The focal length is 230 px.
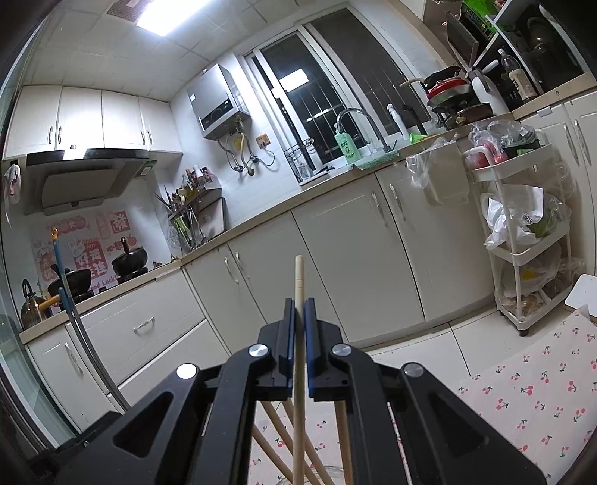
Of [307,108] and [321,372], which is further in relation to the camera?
[307,108]

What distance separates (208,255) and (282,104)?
4.043 ft

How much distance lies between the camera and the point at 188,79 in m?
1.475

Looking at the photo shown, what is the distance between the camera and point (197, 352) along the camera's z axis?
1.087m

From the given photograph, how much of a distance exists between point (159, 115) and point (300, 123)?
4.211 feet

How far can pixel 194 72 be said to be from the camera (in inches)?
55.94

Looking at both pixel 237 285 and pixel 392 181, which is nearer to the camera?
pixel 392 181

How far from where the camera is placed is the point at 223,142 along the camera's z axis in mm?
1521

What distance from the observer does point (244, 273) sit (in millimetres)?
1093

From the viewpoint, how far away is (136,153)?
1127mm

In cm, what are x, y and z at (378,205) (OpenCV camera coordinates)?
(29.8, -17.1, 82.7)

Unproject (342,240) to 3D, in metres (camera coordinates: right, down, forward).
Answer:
(0.170, -0.040, 0.911)

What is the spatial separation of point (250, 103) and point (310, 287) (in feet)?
4.497

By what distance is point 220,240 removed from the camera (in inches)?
43.04

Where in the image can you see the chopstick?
(299, 280)

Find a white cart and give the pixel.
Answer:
[522,254]

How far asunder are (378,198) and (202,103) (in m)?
1.457

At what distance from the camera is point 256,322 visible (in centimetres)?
115.7

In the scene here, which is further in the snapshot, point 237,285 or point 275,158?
point 275,158
